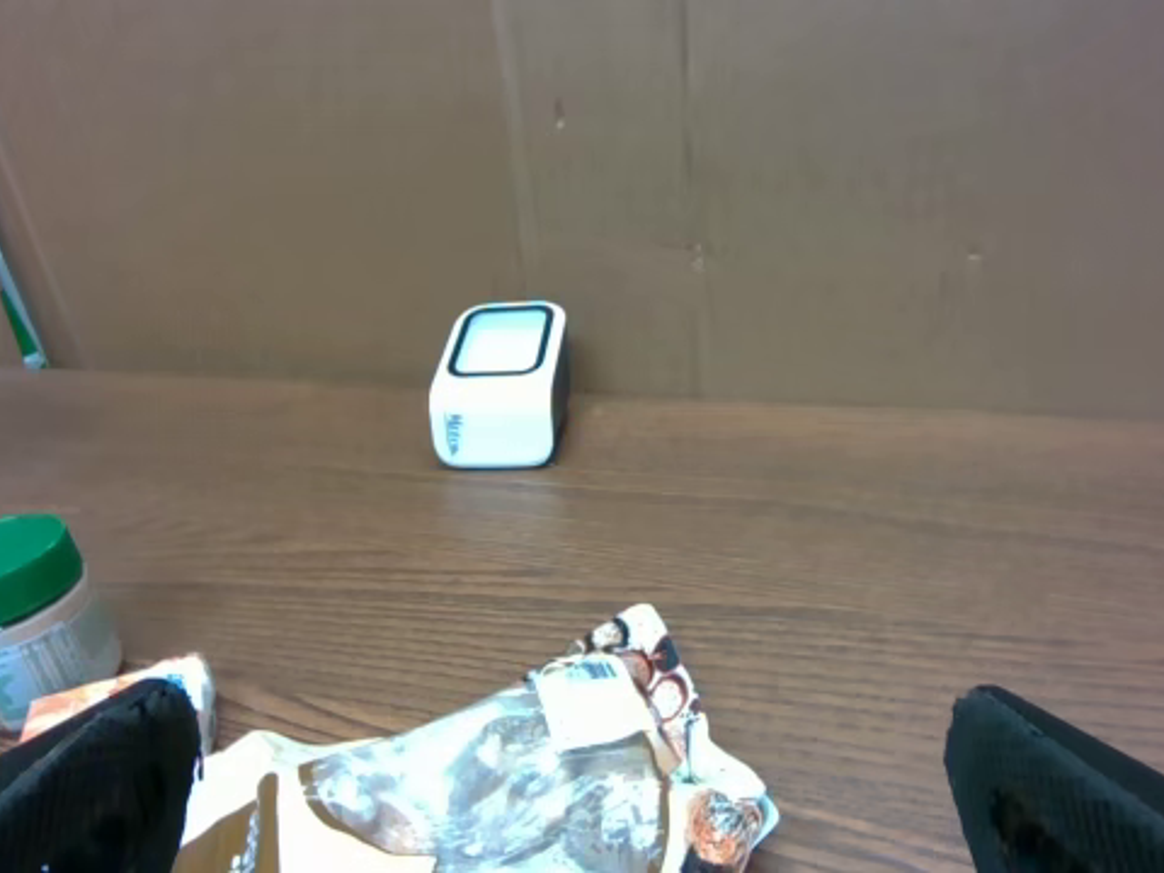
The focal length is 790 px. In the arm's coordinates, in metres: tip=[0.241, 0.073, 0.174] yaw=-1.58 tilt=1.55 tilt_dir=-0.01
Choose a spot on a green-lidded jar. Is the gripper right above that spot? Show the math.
Green-lidded jar: pixel (10, 614)
Going straight down, the gripper lands: below the image
Offset right in the image ≈ -0.266 m
Offset up in the image ≈ 0.204 m
Image right, in the arm's axes = (cos(yaw), sin(yaw)) = (cos(-1.58), sin(-1.58)) = (-0.009, -1.000)
Image up, in the arm's axes = (-sin(yaw), cos(yaw)) = (1.000, -0.009)
Move = offset right × image right + offset up × image up = -0.266 × (-0.009, -1.000) + 0.204 × (1.000, -0.009) = (0.206, 0.264) m
New position = tip + move = (0.241, 0.073) + (0.206, 0.264) = (0.447, 0.337) m
Distance to move = √(0.206² + 0.264²) = 0.335 m
Lined up (within 0.02 m)? 0.335 ≥ 0.02, so no
